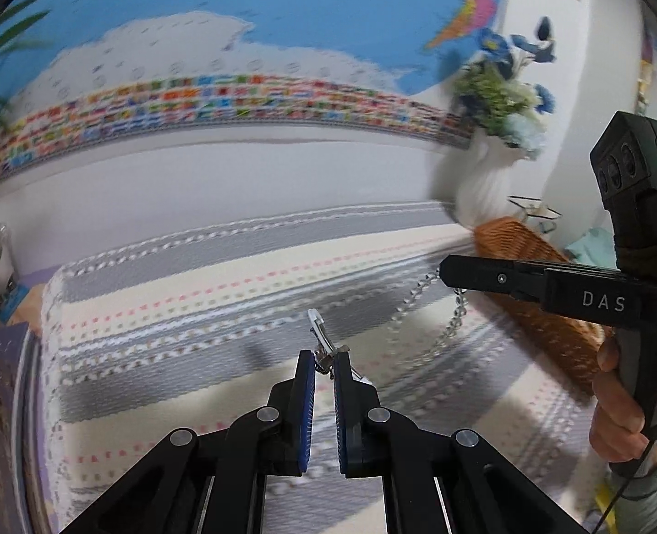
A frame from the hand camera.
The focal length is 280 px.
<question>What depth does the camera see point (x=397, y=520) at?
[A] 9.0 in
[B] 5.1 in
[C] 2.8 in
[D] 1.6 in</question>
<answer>[D]</answer>
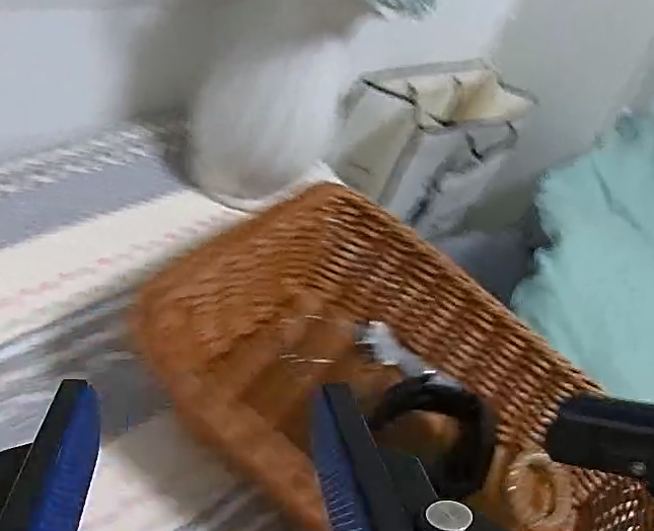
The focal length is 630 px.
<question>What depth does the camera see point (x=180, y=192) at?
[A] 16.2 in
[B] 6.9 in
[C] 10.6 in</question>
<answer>[A]</answer>
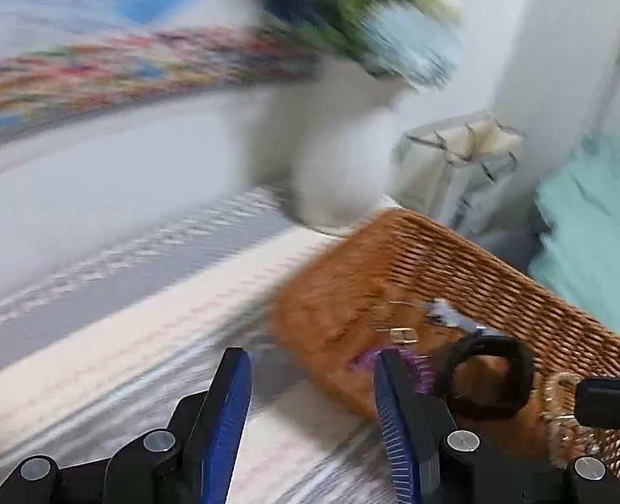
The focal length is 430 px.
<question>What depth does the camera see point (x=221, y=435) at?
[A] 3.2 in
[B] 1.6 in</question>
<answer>[A]</answer>
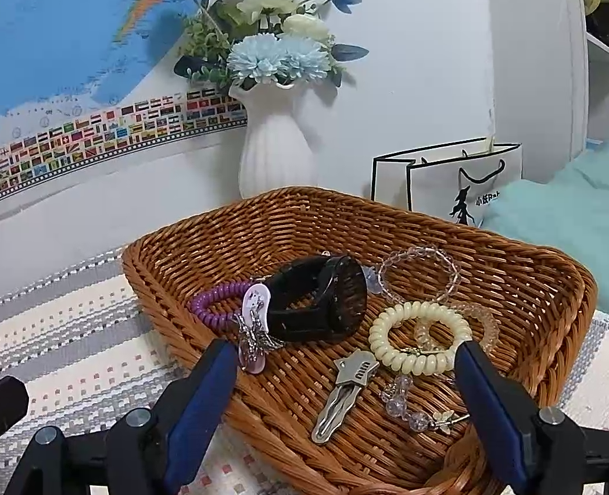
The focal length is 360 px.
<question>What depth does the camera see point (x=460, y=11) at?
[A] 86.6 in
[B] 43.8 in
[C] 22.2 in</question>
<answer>[C]</answer>
